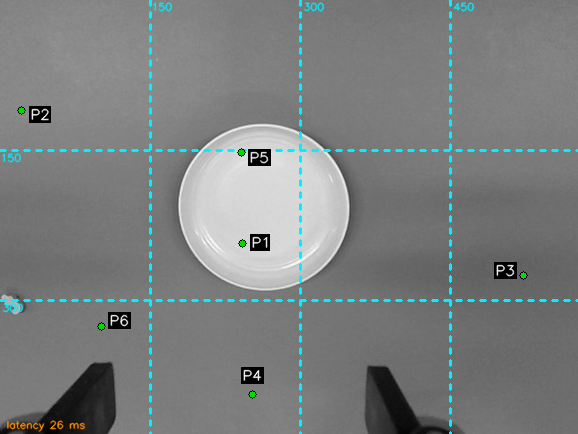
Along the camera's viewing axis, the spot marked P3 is 53.3 cm out.
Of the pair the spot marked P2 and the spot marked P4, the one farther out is the spot marked P4.
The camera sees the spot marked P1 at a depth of 52.9 cm.
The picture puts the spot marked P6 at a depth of 57.0 cm.
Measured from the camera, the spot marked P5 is 49.9 cm away.
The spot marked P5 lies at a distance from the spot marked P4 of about 33.2 cm.
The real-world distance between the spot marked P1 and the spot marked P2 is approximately 31.0 cm.
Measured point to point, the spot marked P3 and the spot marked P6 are 54.8 cm apart.
